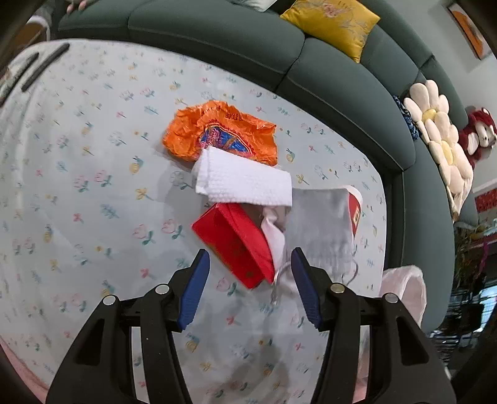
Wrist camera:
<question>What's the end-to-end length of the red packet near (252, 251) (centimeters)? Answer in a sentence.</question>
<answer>Along its longest axis, the red packet near (252, 251) measures 9.4 centimeters.</answer>
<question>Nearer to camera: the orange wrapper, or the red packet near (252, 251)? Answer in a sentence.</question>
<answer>In the comparison between the orange wrapper and the red packet near (252, 251), the closer to the camera is the red packet.</answer>
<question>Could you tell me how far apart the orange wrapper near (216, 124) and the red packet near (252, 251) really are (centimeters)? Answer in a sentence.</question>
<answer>The vector from the orange wrapper near (216, 124) to the red packet near (252, 251) has a length of 14.3 centimeters.</answer>
